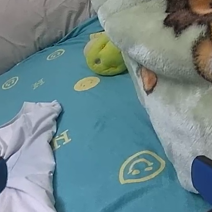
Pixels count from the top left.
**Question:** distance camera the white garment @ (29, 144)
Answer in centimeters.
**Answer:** 56.1 centimeters

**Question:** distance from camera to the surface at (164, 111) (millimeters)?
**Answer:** 307 millimeters

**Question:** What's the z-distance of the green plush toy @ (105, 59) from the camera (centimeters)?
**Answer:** 72.0 centimeters

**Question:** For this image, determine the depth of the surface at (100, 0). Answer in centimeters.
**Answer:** 36.9 centimeters

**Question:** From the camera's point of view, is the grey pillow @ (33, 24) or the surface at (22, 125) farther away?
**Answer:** The grey pillow @ (33, 24)

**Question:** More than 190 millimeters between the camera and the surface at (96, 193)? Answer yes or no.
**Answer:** Yes

